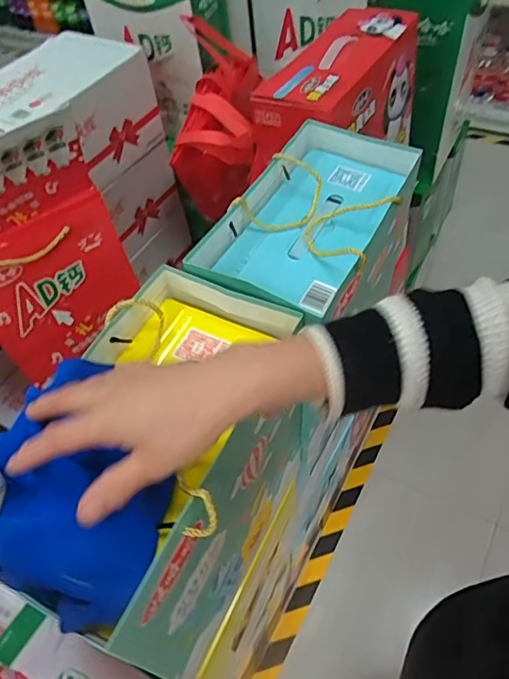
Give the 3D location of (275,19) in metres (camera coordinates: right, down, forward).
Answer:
(0.048, -0.701, 1.150)

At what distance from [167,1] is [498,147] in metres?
1.807

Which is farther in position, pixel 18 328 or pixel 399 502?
pixel 399 502

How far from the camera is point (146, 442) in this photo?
1.083 ft

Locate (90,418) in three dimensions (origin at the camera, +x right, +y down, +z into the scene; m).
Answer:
(-0.106, 0.051, 0.345)

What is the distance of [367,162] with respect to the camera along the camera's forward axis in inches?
26.11

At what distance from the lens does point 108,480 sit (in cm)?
33.2

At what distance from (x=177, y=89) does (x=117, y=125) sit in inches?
9.21

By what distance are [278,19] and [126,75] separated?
366 millimetres

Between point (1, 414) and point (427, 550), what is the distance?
42.48 inches

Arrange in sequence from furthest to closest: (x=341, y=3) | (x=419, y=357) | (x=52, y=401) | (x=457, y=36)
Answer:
(x=341, y=3), (x=457, y=36), (x=52, y=401), (x=419, y=357)

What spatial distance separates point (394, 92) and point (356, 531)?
1060 mm

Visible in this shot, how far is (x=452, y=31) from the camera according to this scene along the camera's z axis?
2.964 ft

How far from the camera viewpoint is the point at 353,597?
1.302 m

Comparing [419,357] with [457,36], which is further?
[457,36]

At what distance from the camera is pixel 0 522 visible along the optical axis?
1.264ft

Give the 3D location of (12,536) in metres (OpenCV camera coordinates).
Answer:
(-0.164, 0.134, 0.364)

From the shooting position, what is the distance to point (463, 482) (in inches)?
54.34

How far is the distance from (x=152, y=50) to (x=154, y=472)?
3.630 ft

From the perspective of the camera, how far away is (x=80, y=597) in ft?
1.077

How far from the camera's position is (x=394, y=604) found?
4.280ft

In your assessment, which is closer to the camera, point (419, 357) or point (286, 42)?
point (419, 357)

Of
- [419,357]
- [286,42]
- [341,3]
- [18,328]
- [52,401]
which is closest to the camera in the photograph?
[419,357]
